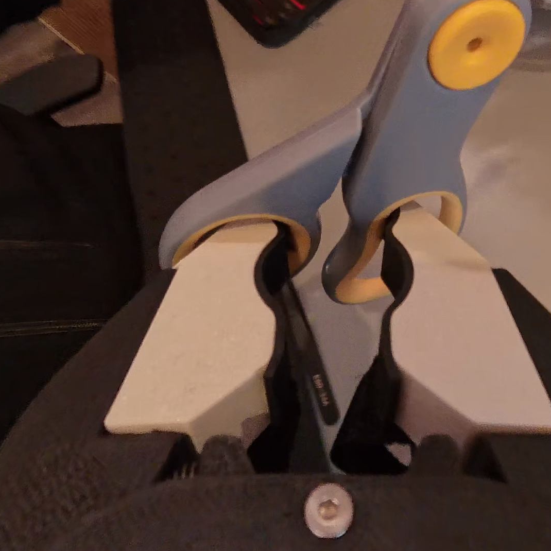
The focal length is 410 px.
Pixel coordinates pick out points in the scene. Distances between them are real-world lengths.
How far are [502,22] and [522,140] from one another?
19.5 cm

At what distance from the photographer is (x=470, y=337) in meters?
0.074

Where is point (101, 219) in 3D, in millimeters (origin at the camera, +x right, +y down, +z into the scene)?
(-119, -43, 313)

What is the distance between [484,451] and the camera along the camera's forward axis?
62 millimetres

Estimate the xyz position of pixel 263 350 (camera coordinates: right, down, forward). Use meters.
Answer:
(-0.001, 0.013, 0.077)

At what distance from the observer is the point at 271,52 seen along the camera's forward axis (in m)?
0.334

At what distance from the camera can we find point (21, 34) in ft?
7.151

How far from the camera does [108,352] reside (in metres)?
0.081

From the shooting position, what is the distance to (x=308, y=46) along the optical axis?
12.48 inches

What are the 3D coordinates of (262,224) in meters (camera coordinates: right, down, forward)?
(-0.002, -0.014, 0.108)

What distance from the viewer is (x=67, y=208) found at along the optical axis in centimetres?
30.2

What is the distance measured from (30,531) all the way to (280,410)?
0.189 m

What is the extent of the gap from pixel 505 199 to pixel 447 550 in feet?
0.724

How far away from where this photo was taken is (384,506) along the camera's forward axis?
0.172 feet

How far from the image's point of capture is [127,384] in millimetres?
75
